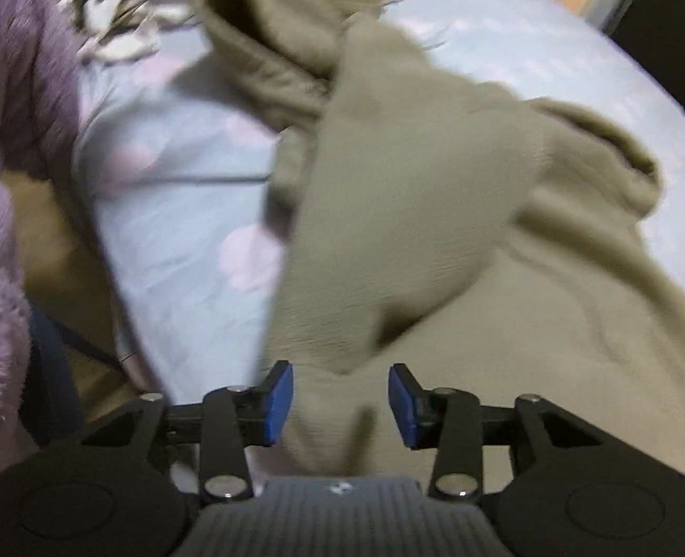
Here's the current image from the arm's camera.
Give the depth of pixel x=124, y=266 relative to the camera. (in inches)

11.9 inches

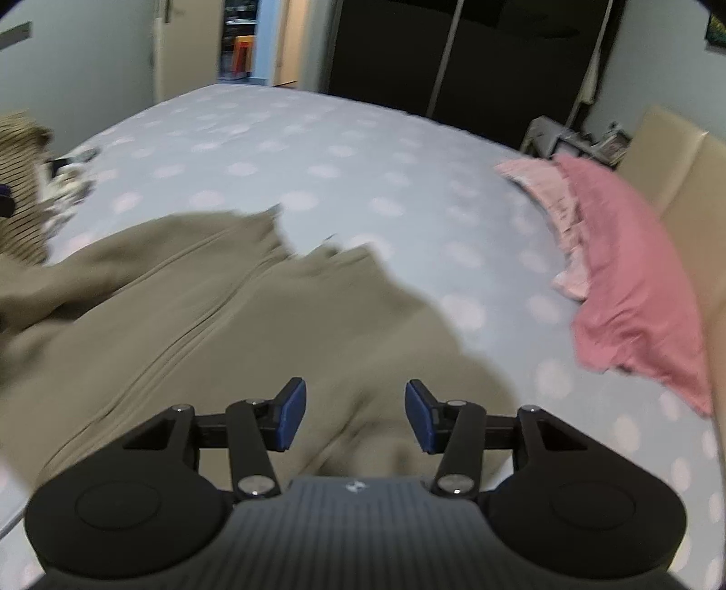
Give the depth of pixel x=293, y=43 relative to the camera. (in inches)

104.6 inches

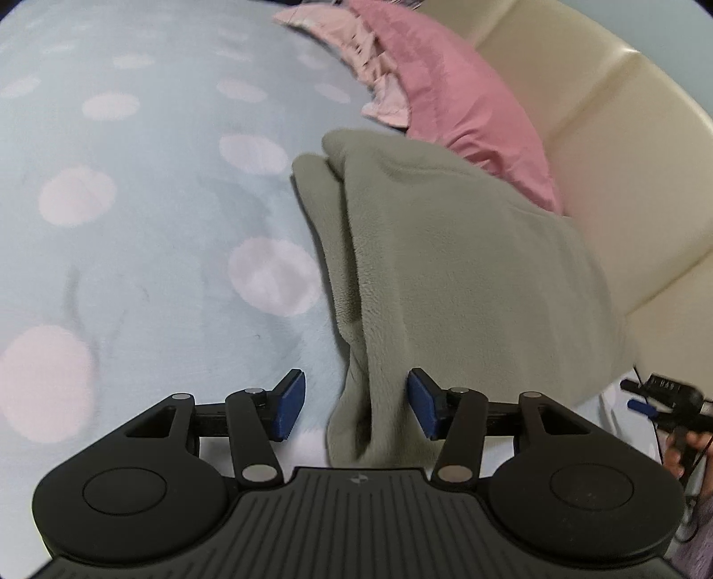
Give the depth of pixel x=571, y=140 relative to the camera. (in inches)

24.8 inches

